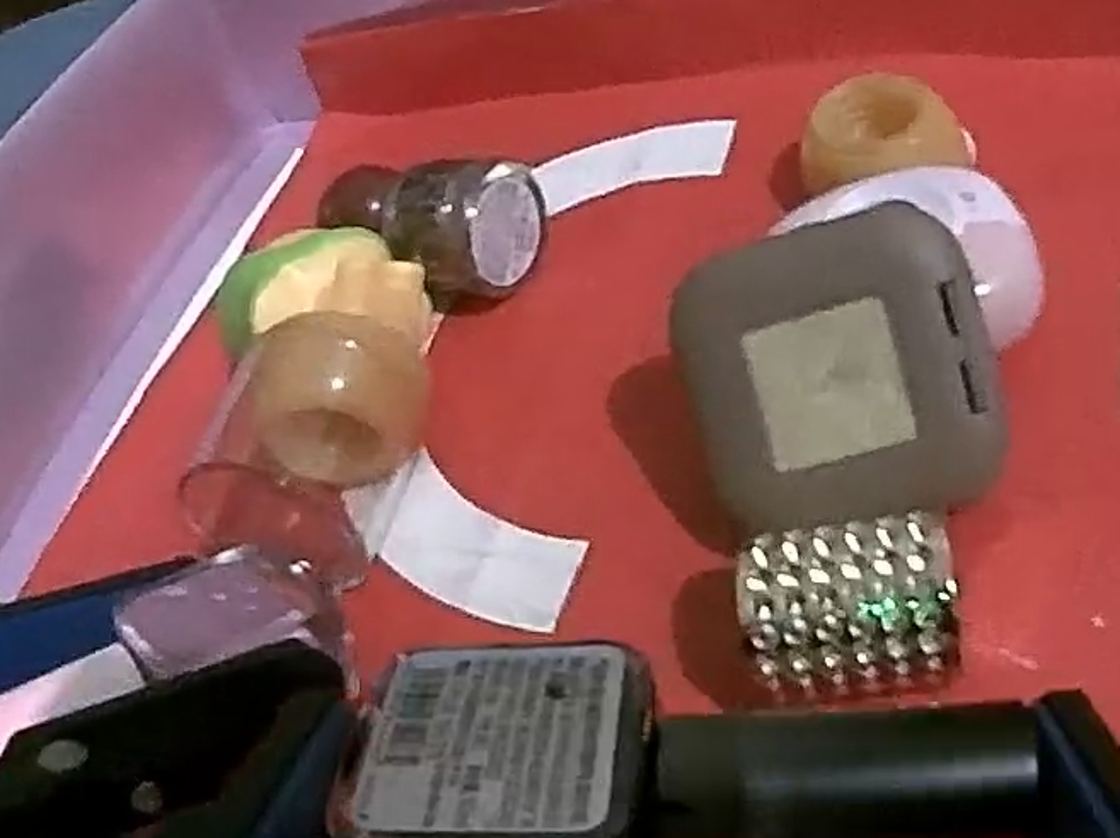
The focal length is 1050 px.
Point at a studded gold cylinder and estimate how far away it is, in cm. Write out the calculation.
Pixel: (848, 607)
Edge pixels: (741, 625), (957, 594)
Size in the image = sqrt((957 - 741)^2 + (625 - 594)^2) = 218 px
True size: about 3.0 cm
Distance from the camera = focal length * true size / size in the image = 1050 * 3.0 / 218 = 14.4 cm
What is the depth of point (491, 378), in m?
0.218
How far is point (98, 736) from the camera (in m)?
0.118
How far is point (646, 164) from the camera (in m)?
0.248
